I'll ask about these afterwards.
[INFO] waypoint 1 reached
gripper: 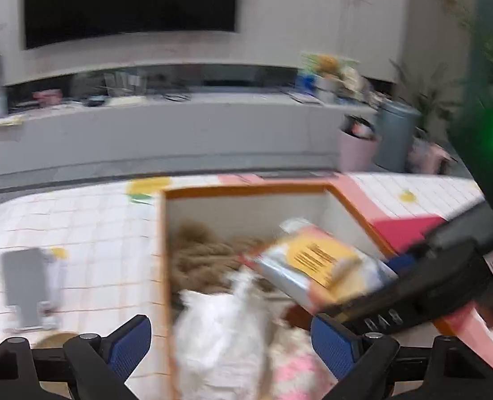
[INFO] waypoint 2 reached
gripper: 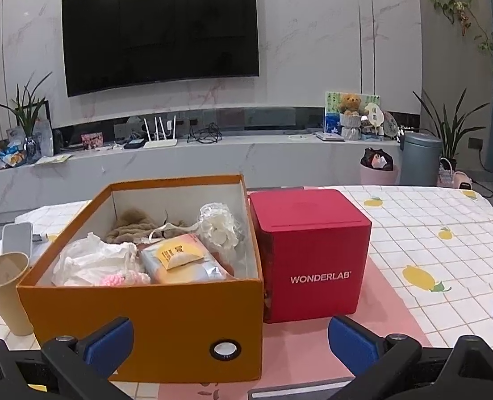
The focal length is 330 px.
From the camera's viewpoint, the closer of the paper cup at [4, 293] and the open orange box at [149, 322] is the open orange box.
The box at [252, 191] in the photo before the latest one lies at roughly 0.38 meters from the camera.
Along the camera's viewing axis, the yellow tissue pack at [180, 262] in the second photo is 0.34 meters out.
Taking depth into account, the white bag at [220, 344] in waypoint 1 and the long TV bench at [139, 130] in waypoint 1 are 1.58 meters apart.
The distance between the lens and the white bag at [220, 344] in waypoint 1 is 0.22 meters.
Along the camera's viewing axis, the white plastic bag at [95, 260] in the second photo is 0.33 meters out.
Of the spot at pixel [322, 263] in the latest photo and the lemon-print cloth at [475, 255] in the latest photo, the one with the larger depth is the lemon-print cloth at [475, 255] in the latest photo.
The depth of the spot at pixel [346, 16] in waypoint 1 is 1.81 meters.
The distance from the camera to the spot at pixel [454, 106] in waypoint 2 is 2.09 meters.
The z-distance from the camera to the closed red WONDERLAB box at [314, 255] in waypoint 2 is 0.32 meters.
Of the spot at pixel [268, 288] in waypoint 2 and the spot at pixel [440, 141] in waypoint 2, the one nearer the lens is the spot at pixel [268, 288] in waypoint 2.
